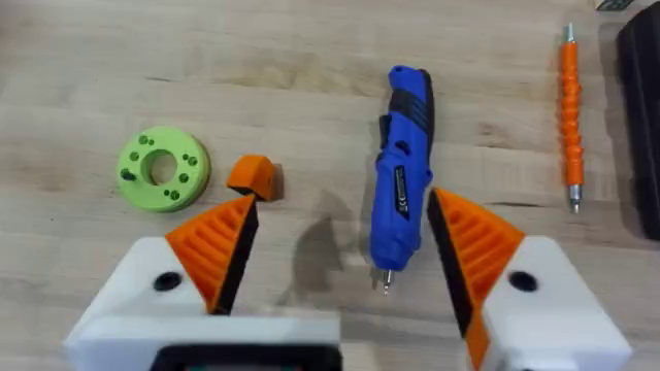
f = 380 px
The physical width of the green disc comes out to 3.5 inches.
The longest side of the blue screwdriver is approximately 7.9 inches.
Width-wise, the blue screwdriver comes in at 1.9 inches.
The blue screwdriver sits 13.9 inches from the camera.
